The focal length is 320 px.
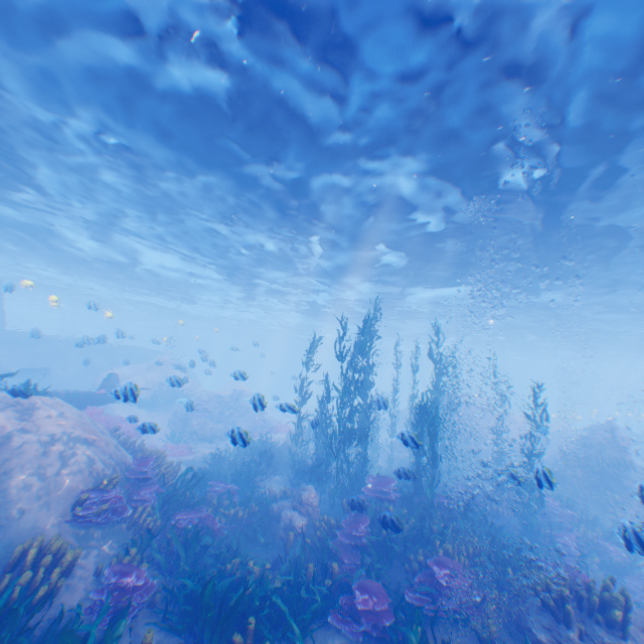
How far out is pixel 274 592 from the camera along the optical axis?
7039 mm

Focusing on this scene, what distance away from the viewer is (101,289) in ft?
125

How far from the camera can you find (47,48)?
827 centimetres

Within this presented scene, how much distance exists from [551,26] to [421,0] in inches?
108

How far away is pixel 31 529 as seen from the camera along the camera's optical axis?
6938mm

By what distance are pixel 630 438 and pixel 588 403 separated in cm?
3061

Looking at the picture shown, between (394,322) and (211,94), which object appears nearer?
(211,94)

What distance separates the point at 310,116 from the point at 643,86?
8094mm

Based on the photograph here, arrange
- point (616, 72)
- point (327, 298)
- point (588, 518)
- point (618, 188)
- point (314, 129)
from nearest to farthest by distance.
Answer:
point (616, 72) < point (314, 129) < point (618, 188) < point (588, 518) < point (327, 298)

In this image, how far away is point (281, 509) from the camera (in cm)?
1088

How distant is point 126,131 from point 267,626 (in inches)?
567

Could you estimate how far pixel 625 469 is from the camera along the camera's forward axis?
15.5m

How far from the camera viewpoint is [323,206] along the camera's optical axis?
47.1 feet

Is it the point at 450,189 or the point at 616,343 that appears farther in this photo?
the point at 616,343

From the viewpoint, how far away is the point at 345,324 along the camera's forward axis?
1280cm

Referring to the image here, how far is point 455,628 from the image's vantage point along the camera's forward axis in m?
6.89

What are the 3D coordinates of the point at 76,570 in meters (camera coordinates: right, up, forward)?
(-5.25, -5.31, 6.89)

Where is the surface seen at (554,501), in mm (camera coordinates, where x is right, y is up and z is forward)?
(9591, -7395, 13258)

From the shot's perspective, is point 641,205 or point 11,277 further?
point 11,277

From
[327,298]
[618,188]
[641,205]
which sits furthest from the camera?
[327,298]

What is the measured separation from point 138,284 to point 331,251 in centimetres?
2423

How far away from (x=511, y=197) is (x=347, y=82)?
25.4ft

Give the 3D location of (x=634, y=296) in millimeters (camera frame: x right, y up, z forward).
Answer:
(20270, 1665, 20891)
